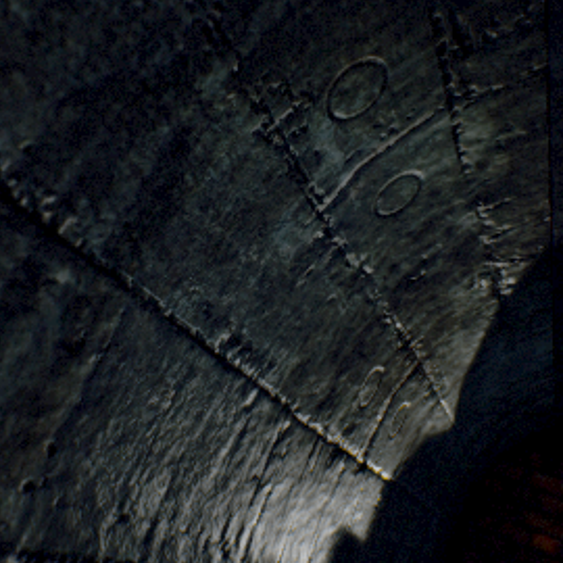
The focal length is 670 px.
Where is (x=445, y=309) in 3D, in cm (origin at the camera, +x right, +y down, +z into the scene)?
(46, 7, 191)

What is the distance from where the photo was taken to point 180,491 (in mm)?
1149

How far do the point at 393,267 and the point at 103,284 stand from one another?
0.85 metres

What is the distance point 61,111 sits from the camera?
2.28 ft

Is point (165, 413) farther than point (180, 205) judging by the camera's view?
Yes

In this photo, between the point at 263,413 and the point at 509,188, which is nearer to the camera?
the point at 263,413

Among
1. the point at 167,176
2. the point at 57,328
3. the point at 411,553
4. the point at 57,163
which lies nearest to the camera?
the point at 57,163

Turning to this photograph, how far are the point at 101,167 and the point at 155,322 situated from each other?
27 cm

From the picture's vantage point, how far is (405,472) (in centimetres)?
247

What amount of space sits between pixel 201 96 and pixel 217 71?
0.13 feet

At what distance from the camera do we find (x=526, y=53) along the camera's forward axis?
1149 mm

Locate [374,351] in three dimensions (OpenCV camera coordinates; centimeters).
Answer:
(24, 17, 173)

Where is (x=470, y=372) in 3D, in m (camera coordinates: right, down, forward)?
(0.68, 0.31, 2.45)

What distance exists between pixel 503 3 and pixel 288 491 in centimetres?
111

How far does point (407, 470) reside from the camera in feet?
8.14

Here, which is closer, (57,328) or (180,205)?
(57,328)

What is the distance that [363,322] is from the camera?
1.59 meters

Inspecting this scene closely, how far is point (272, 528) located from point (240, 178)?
2.90 ft

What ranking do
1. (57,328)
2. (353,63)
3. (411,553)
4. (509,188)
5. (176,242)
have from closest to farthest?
(57,328) → (176,242) → (353,63) → (509,188) → (411,553)

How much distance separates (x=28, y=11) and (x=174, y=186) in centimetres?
31

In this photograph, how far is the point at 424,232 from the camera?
4.97ft

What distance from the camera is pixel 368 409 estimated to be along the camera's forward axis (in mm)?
1878

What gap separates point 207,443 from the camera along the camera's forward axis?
119cm
